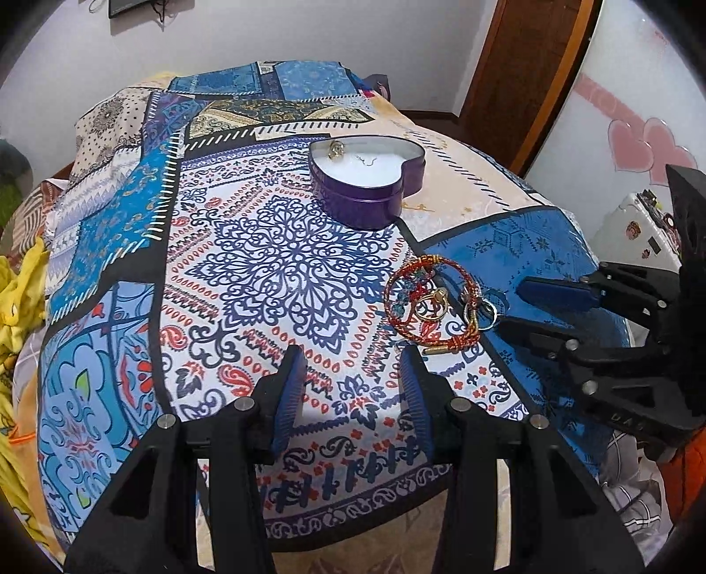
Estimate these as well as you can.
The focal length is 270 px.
Pixel <368, 54> is at a depth of 45.6 in.
Of pixel <414, 476> and pixel <149, 140>, the one farther from the camera is pixel <149, 140>.
Pixel <183, 413> lies at roughly 3.6 in from the camera.
From the viewpoint, pixel <522, 239> is farther than pixel <202, 274> by approximately 1.5 in.
In this image, the depth of pixel <195, 430> is roughly 2.5 in.
The segment joining pixel <368, 54> and pixel <149, 140> has a length of 57.4 in.
The distance from pixel <202, 274> to pixel <414, 476> is 6.2 in.
